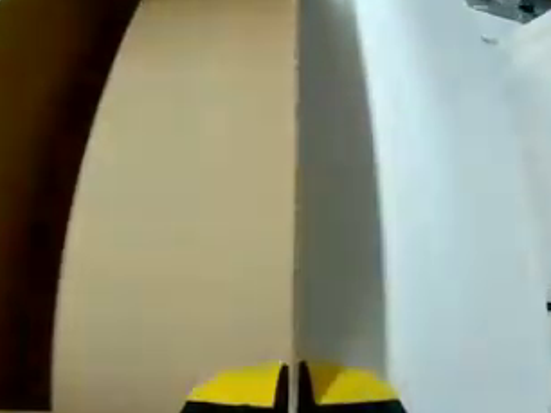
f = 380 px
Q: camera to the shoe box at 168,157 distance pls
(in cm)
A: approximately 19.5 cm
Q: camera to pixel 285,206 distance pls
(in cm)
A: approximately 17.9 cm
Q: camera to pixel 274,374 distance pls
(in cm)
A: approximately 9.4 cm
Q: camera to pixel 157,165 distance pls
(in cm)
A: approximately 19.4 cm
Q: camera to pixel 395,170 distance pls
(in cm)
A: approximately 18.4 cm
